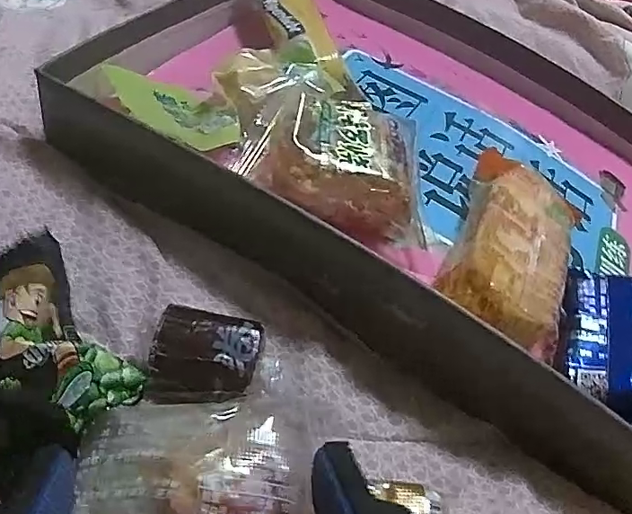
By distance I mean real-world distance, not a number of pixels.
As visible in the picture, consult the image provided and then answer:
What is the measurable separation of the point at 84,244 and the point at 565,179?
232 mm

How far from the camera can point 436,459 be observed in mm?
154

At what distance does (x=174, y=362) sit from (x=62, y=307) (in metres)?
0.036

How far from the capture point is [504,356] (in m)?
0.147

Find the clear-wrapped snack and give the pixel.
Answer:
[194,493]

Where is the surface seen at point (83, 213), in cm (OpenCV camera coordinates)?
(-8.0, -1.6, 18.0)

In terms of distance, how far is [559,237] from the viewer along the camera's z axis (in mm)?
191

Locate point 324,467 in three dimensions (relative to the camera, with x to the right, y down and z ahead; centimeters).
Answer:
(0.3, 4.3, 10.8)

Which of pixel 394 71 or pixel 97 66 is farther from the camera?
pixel 394 71

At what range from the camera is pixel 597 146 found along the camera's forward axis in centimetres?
30.2

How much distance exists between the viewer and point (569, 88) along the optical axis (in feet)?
0.999

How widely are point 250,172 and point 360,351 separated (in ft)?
0.228

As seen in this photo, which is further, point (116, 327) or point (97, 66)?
point (97, 66)

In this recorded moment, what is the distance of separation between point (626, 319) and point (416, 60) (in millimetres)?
202

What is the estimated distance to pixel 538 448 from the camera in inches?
6.29

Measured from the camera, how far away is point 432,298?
0.150 metres

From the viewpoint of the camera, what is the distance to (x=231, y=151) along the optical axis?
184mm
